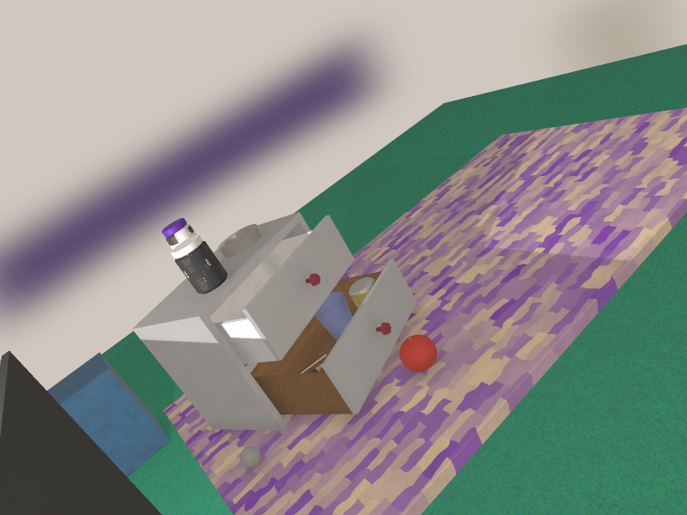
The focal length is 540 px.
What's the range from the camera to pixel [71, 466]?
It's about 1084 millimeters away.

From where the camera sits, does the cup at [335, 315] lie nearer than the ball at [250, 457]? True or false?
False

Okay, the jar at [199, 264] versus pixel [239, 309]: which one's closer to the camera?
The jar at [199, 264] is the nearer one.

